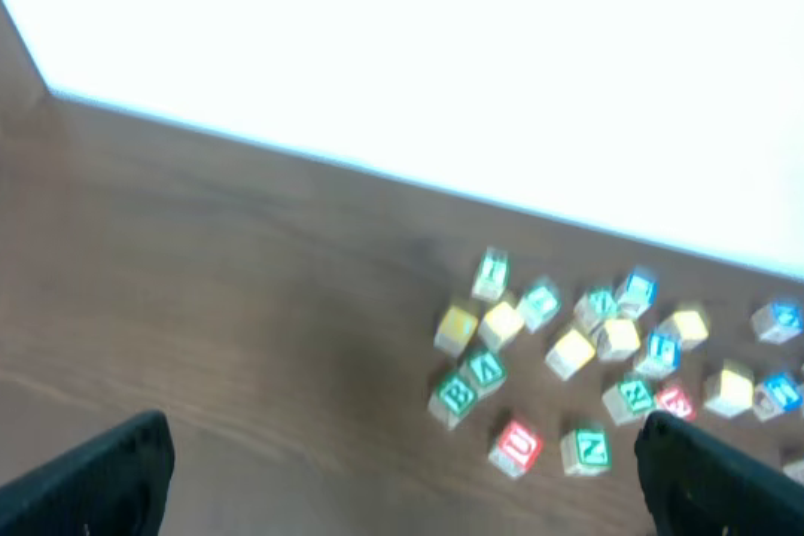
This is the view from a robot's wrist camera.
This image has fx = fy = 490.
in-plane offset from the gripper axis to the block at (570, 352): right 0.162 meters / down 0.202 meters
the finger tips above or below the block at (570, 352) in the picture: below
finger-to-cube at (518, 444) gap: 0.341 meters
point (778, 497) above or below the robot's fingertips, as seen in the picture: below
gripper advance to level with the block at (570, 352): 0.308 meters
